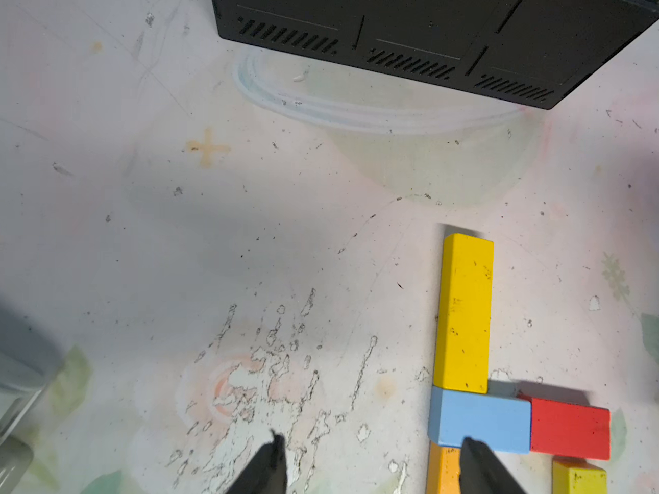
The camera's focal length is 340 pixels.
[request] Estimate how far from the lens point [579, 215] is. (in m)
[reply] Depth: 0.242 m.
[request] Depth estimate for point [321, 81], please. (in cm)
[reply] Somewhere near 23.4 cm.
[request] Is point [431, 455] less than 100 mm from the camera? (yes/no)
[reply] No.
